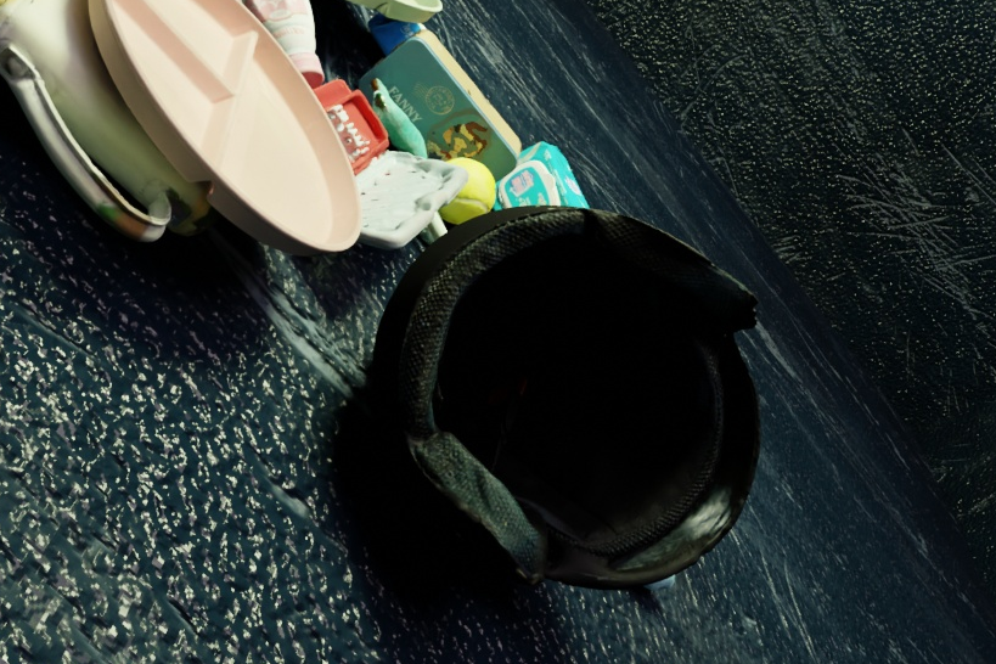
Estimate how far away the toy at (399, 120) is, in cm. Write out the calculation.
Endpoints: (372, 83), (428, 157)
Physical size: about 9.0 cm
Size in pixels = sqrt((428 - 372)^2 + (157 - 83)^2) = 93 px
Focal length: about 1120 px
Distance = focal length * physical size / size in pixels = 1120 * 9.0 / 93 = 108.4 cm
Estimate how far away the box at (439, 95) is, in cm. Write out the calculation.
Endpoints: (388, 52), (503, 177)
Physical size: about 17.2 cm
Size in pixels = sqrt((503 - 388)^2 + (177 - 52)^2) = 170 px
Distance = focal length * physical size / size in pixels = 1120 * 17.2 / 170 = 113.3 cm
